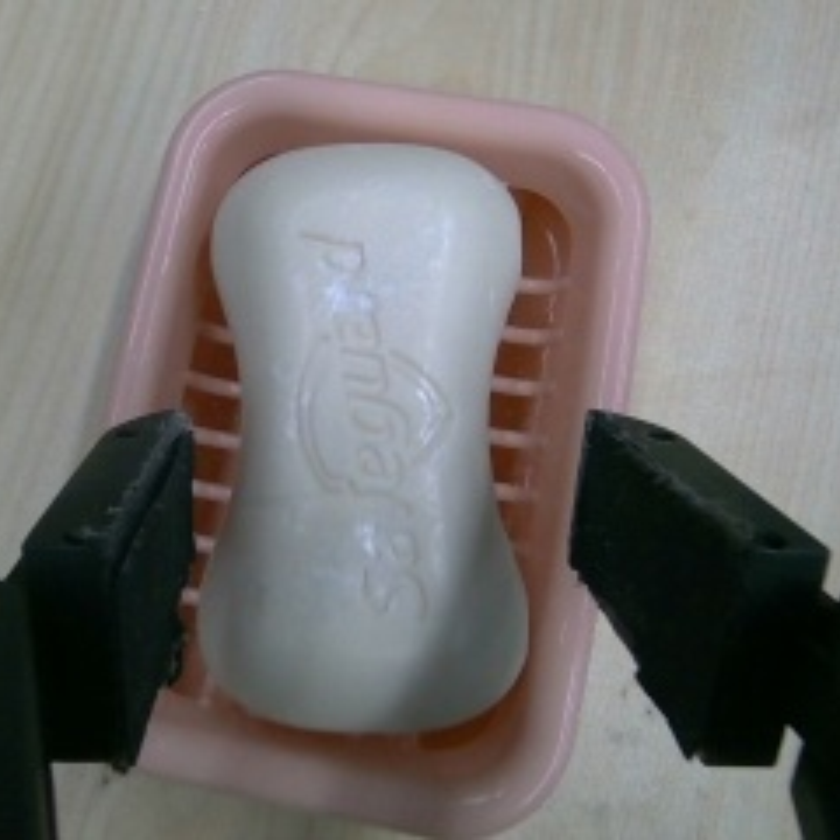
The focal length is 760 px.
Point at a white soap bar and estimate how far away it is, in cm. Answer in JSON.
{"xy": [362, 589], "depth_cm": 10.7}
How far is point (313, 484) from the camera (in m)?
0.108
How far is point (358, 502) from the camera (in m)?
0.107
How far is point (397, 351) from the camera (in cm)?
11.0
